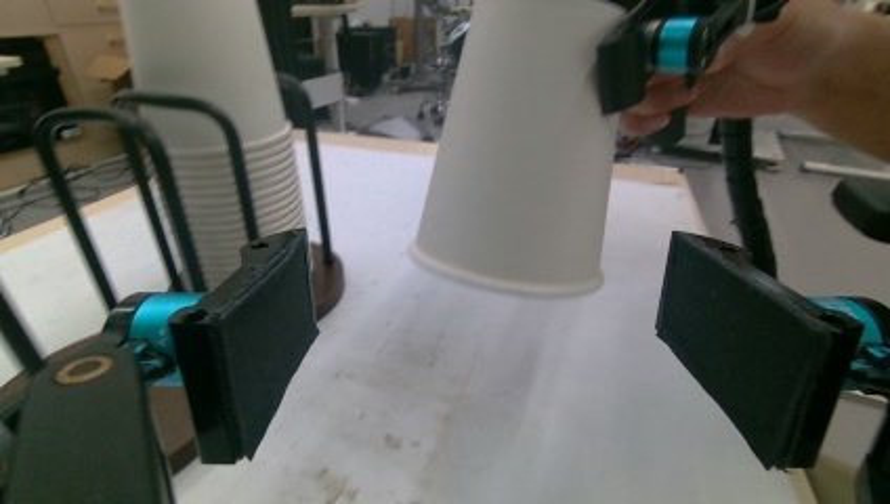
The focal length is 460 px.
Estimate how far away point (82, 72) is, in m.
2.336
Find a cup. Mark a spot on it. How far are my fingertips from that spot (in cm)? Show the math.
Where the fingertips would meet: at (484, 282), depth ≈ 11.4 cm
Cup: at (519, 148), depth ≈ 14.2 cm
Forward = object depth - fingertip depth = 14.2 - 11.4 = 2.8 cm
Right of the fingertips ≈ 1.4 cm
Down from the fingertips ≈ -4.0 cm
Distance = √(forward² + right² + down²) = √(2.8² + 1.4² + (-4.0)²) = 5.1 cm
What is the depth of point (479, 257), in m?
0.148
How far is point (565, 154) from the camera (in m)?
0.143
